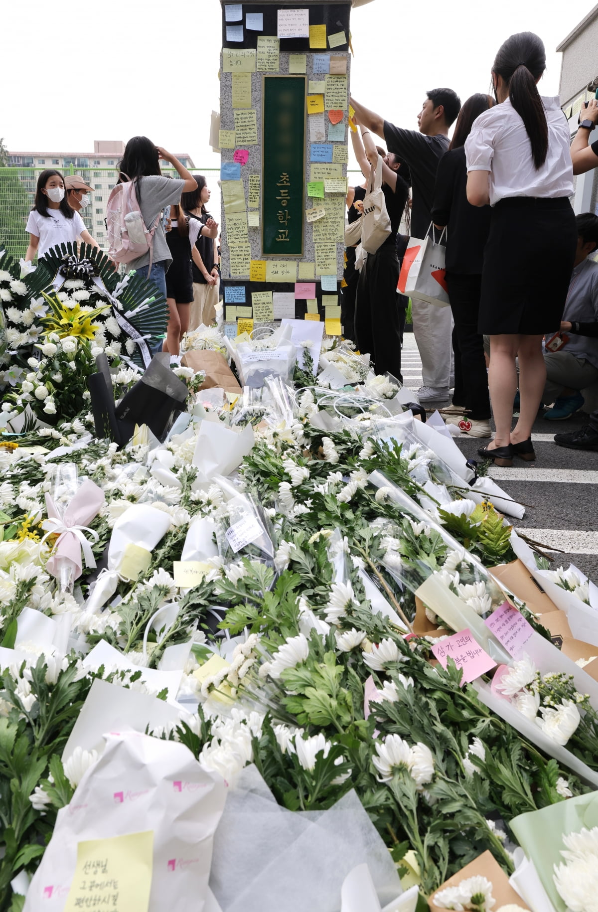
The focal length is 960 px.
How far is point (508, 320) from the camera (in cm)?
327.0
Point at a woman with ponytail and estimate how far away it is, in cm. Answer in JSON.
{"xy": [520, 236], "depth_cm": 321.5}
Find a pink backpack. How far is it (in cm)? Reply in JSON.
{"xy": [128, 225], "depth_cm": 432.7}
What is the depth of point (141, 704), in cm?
161.7
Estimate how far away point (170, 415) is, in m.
2.59
